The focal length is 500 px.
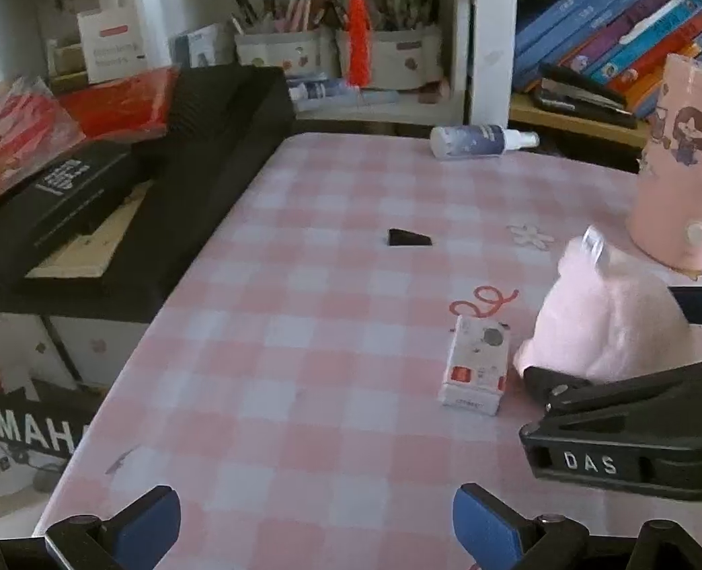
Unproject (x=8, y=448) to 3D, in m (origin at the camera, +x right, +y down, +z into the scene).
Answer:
(-0.766, 0.335, 0.886)

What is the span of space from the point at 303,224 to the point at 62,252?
19.4 cm

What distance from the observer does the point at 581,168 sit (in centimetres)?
48.9

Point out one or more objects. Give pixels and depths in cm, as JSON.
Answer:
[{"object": "spray bottle", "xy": [478, 141], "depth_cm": 47.5}, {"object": "tall pink canister", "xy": [686, 155], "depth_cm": 30.4}, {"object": "small white box", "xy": [475, 361], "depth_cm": 25.0}, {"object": "pink checked table", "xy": [289, 324], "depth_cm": 29.5}, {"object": "plush", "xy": [613, 317], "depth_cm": 18.6}]

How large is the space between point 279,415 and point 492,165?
1.145ft

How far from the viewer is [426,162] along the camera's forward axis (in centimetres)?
47.9

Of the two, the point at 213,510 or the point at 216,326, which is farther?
the point at 216,326

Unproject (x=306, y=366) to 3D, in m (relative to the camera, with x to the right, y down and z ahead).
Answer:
(-0.024, 0.044, 0.269)

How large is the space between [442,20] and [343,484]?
64.3cm

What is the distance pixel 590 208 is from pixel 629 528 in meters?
0.307

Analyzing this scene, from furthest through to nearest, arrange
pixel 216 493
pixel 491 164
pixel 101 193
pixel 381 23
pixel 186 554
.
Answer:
pixel 381 23 > pixel 491 164 > pixel 101 193 > pixel 216 493 > pixel 186 554

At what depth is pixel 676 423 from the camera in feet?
0.388

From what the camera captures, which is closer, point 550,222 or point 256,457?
point 256,457

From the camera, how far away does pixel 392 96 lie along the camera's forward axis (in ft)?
2.070

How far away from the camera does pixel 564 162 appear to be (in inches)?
19.57

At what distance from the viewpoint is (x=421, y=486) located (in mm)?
210

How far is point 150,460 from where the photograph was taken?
219 millimetres

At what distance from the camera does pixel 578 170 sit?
1.583ft
